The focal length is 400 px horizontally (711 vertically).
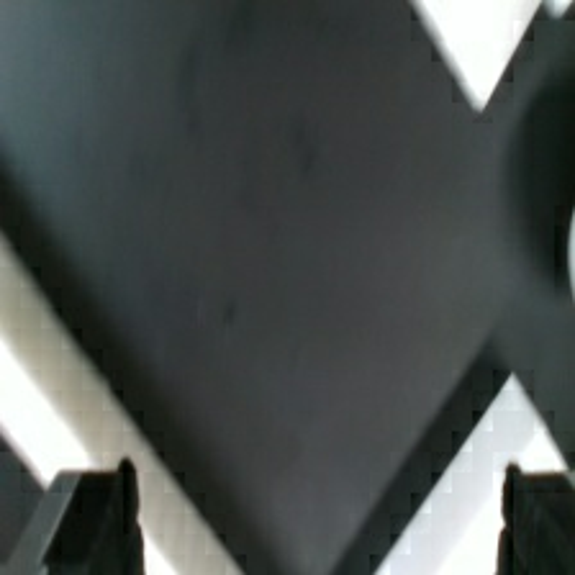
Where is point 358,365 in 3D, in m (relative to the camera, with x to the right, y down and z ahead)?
(0.035, 0.025, 0.215)

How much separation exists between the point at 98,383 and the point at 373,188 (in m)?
0.154

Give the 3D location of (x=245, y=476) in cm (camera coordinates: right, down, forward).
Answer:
(-2.6, 6.1, 22.7)

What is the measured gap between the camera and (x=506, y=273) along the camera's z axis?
8.07 inches

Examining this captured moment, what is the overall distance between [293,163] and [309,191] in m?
0.011

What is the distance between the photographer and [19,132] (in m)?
0.193

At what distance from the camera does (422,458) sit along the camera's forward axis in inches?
8.84

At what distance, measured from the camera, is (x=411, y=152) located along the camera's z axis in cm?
19.4

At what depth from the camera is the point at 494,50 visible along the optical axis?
179 millimetres

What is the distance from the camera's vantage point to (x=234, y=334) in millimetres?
212

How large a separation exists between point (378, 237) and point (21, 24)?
0.175 m

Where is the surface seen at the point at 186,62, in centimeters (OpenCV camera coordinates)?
(-4.9, -5.7, 18.7)

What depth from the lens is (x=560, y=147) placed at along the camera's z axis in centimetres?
19.3

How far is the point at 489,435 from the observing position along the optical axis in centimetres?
21.3

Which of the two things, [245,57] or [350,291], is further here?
[350,291]

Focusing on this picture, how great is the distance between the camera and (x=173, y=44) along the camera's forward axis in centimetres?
18.6

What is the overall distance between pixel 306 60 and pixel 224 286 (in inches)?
2.93

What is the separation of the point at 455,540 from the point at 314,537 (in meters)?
0.076

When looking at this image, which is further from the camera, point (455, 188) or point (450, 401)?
point (450, 401)

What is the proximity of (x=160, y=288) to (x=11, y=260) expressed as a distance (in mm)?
74
